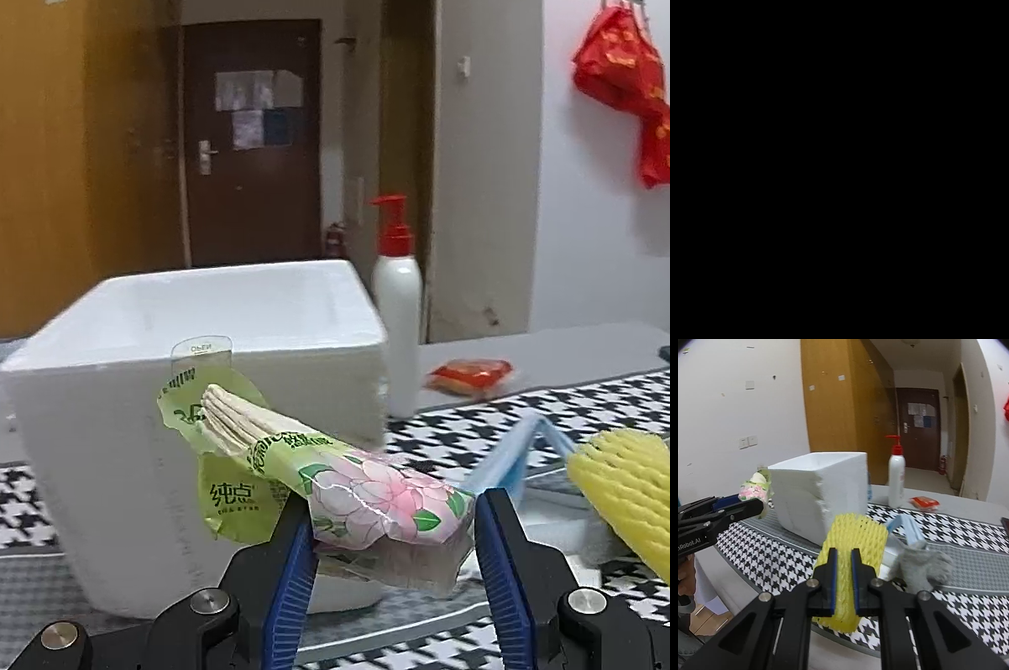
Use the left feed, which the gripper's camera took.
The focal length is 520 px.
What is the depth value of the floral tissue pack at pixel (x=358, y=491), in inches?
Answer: About 4.1in
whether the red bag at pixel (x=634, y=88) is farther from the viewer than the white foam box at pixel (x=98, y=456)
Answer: Yes
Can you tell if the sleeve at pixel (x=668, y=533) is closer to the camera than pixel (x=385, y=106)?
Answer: Yes
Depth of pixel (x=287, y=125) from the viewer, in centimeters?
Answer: About 364.6cm
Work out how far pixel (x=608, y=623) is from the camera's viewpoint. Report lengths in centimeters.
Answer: About 6.3cm
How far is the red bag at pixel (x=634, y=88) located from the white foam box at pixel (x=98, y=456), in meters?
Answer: About 1.588m
